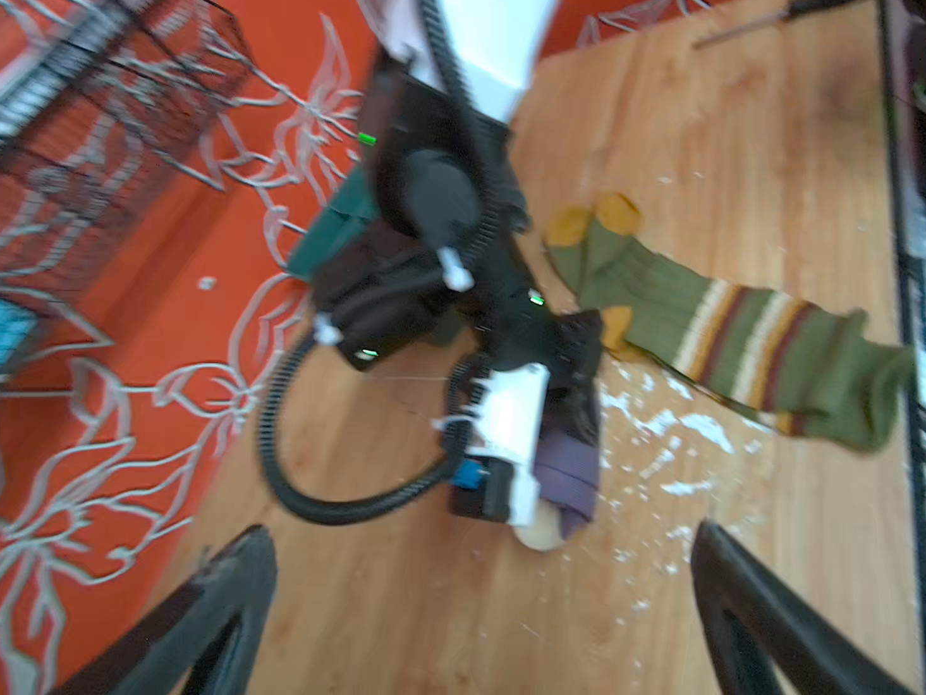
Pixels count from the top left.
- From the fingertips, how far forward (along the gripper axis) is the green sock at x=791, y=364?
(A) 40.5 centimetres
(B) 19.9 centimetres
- (B)
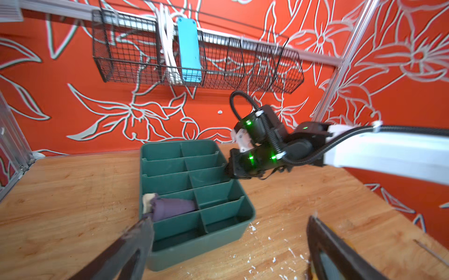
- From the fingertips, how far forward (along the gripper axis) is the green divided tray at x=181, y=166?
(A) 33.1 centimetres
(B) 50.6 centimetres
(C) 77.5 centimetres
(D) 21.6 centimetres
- (A)
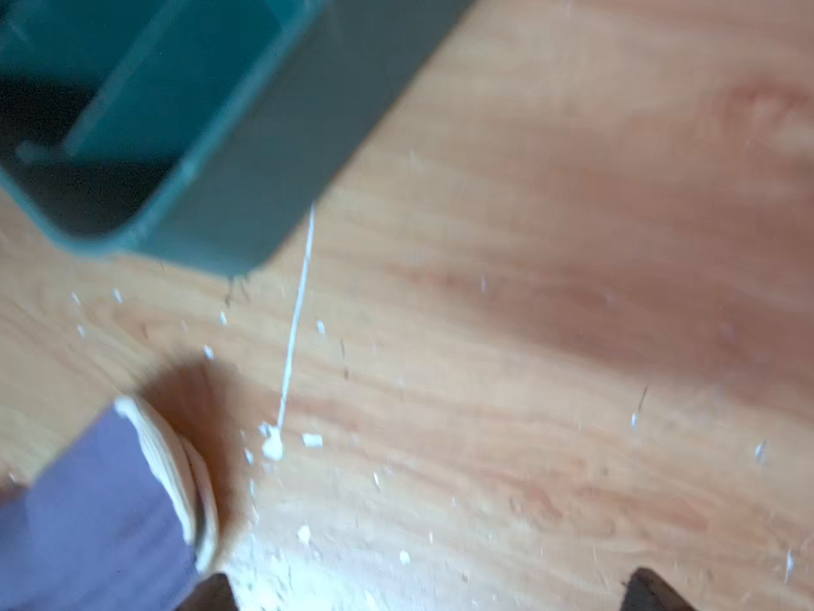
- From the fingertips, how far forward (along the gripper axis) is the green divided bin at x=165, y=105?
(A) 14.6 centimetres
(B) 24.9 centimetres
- (A)
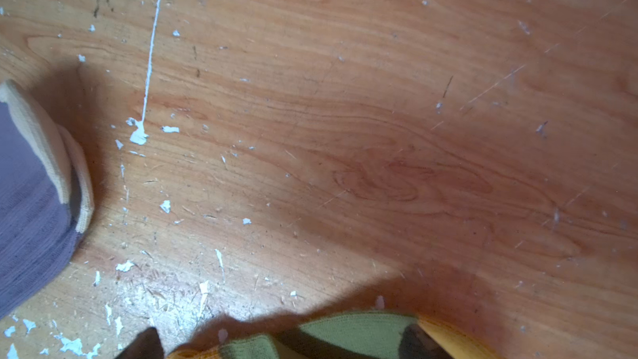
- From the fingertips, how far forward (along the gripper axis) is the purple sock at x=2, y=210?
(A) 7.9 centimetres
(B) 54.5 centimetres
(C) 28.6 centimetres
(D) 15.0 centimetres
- (A)
